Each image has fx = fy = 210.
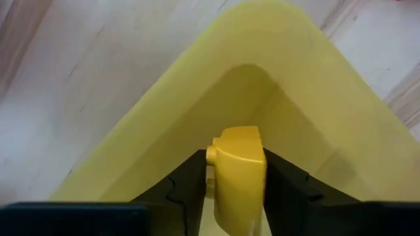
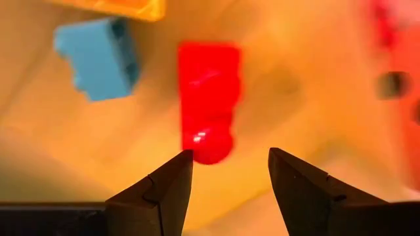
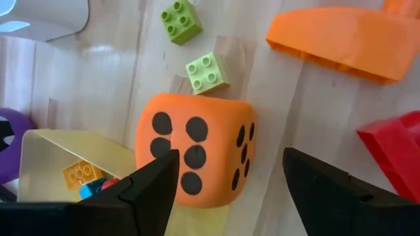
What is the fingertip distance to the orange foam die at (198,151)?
Around 0.038 m to the orange foam die at (198,151).
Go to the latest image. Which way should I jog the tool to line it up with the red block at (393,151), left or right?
I'd say right.
